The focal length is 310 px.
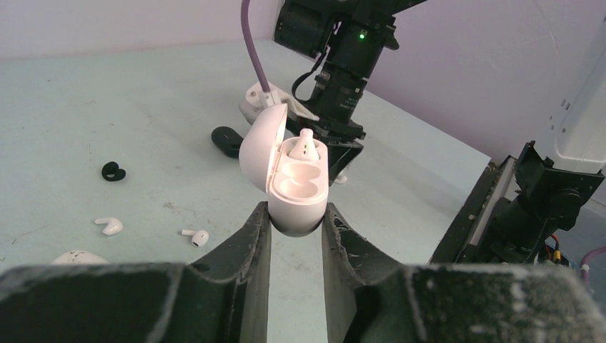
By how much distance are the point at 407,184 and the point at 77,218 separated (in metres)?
0.460

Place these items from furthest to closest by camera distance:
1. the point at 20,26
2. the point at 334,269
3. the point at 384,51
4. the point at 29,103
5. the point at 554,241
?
the point at 384,51 > the point at 20,26 > the point at 554,241 > the point at 29,103 > the point at 334,269

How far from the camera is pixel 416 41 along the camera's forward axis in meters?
0.730

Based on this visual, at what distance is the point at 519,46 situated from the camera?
615mm

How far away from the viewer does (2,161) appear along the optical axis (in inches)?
13.98

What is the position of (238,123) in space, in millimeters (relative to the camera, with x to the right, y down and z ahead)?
(-117, -86, 538)

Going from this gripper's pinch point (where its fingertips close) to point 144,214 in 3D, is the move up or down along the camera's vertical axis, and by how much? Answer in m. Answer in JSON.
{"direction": "down", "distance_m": 0.030}

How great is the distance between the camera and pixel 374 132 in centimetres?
63.6

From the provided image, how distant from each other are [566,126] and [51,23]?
2.640ft

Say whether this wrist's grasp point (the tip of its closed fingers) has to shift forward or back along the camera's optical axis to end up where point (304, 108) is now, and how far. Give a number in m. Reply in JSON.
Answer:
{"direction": "forward", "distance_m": 0.200}

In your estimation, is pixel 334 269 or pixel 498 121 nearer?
pixel 334 269

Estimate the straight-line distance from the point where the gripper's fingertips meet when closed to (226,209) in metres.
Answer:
0.250

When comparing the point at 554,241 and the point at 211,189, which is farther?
the point at 554,241

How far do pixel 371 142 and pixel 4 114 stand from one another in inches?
22.44

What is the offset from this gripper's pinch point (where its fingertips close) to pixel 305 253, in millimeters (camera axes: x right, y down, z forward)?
(3, 77, 209)

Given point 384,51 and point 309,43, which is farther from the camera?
point 384,51

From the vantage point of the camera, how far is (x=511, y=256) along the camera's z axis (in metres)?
0.413

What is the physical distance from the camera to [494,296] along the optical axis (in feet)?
0.107

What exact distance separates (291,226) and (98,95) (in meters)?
0.529

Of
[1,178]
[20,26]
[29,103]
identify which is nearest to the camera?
[1,178]

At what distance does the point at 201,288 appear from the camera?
0.043m

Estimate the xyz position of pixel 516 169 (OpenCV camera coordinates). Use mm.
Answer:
(294, -4, 423)

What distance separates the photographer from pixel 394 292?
44 millimetres

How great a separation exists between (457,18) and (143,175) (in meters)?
0.690

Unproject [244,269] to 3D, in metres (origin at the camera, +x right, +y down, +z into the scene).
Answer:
(-0.014, 0.023, 0.074)

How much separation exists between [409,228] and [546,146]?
0.194m

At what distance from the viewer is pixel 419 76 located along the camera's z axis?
756 mm
